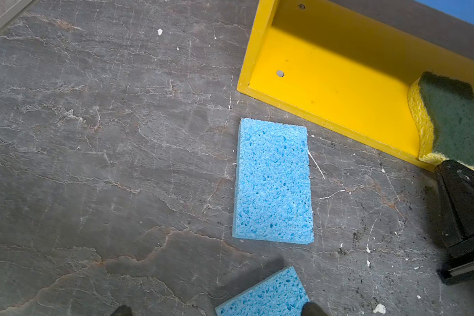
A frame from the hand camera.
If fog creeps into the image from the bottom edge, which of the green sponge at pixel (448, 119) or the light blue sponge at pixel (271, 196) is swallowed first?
The light blue sponge
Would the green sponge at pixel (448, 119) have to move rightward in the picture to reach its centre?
No
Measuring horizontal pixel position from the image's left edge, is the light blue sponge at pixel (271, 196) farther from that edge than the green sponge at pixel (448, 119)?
No
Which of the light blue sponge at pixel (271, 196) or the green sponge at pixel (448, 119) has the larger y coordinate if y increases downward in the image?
The light blue sponge
